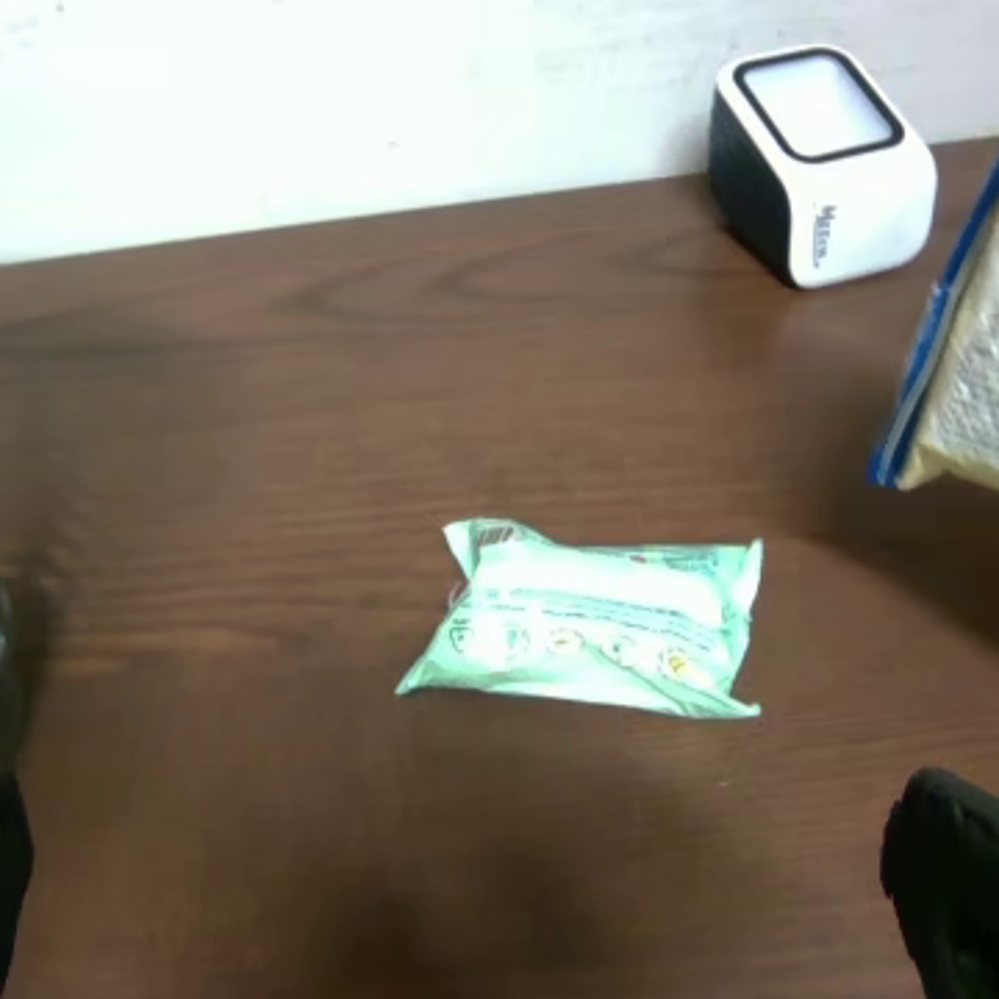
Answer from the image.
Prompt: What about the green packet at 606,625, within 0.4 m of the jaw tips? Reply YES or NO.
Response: YES

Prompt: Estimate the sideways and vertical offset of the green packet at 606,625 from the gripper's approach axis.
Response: right by 0.055 m, down by 0.106 m

